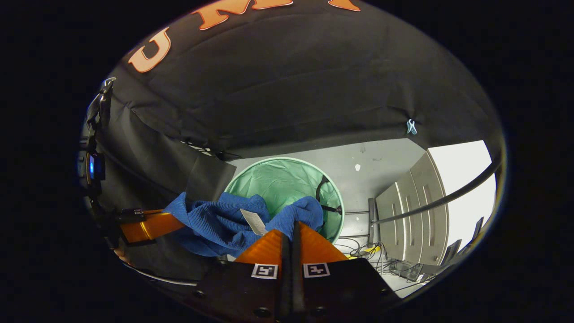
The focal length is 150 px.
Input: How far does the camera sit from the grey floor @ (367, 157)? Round it.
Output: About 36 in
Input: i need the depth for the surface at (331, 182)
Round it.
Output: About 15 in
Input: distance from camera to the surface at (235, 161)? Round it.
Output: About 47 in
Input: Figure out the depth difference between the surface at (356, 122) and the closer surface at (240, 267)
Round it.
Output: About 30 in
Input: Along the camera's optical axis, how much farther is the surface at (324, 156) than the surface at (175, 146)? Round it.
Output: About 12 in
Input: From this vantage point, how far off is the surface at (280, 95)? Round it.
Output: About 25 in
Input: Say how far the surface at (280, 95) is from the grey floor @ (367, 157). Round it.
Output: About 29 in
